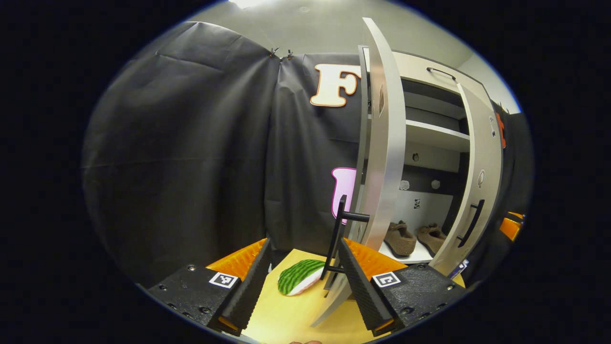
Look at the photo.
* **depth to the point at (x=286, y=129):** 737 mm
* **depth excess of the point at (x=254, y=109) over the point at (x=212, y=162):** 158 mm
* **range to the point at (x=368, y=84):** 337 mm
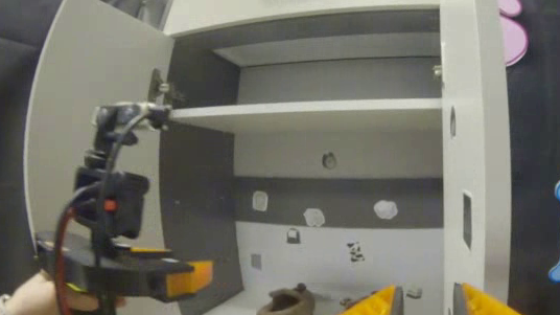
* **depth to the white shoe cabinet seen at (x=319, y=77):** 752 mm
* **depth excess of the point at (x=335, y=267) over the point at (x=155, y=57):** 162 mm
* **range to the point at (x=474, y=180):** 168 mm
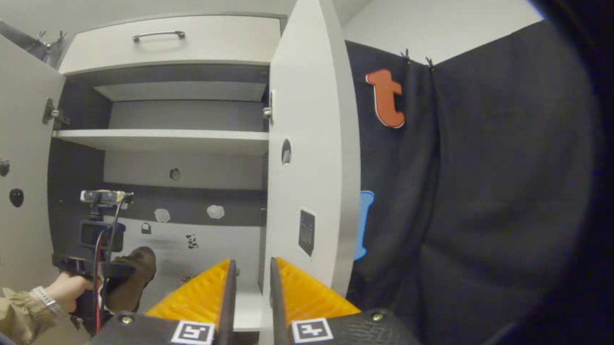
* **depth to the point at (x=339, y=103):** 145 mm
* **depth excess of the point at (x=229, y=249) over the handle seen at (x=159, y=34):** 286 mm
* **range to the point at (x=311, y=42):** 180 mm
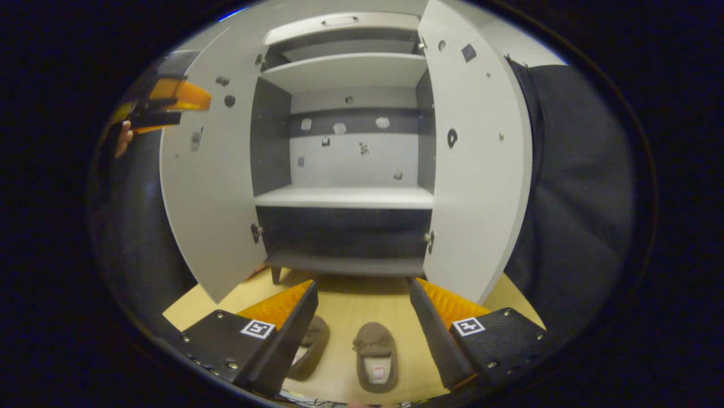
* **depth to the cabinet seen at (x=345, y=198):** 459 mm
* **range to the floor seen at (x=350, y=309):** 432 mm
